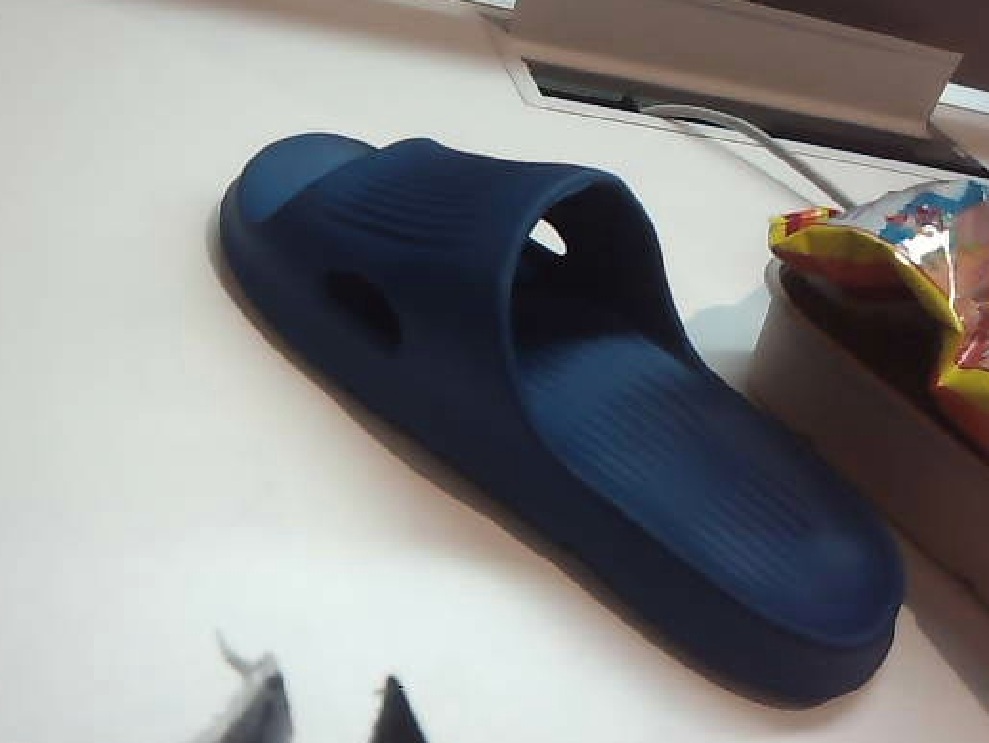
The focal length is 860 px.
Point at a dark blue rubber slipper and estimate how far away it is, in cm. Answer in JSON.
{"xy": [545, 369], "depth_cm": 29.0}
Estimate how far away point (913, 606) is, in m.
0.29
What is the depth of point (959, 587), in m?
0.30
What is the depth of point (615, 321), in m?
0.32
